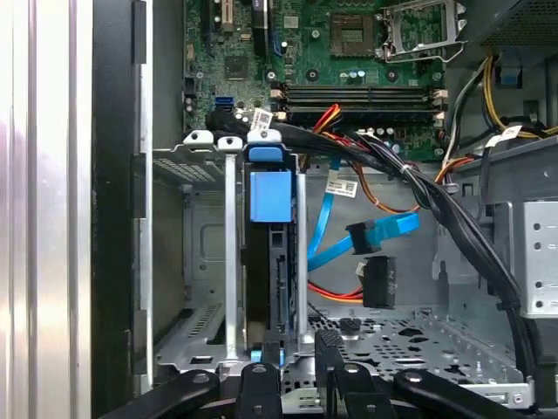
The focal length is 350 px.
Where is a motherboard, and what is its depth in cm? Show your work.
Location: (299, 61)
Edge pixels: (184, 77), (443, 81)
Span in pixels = √((443 - 184)² + (81 - 77)²) = 259 px
Actual span ≈ 24.2 cm
Distance from the camera = focal length × actual span / span in pixels = 350 × 24.2 / 259 = 32.7 cm
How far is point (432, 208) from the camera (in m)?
0.251
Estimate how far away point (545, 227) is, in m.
0.178
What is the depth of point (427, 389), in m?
0.102
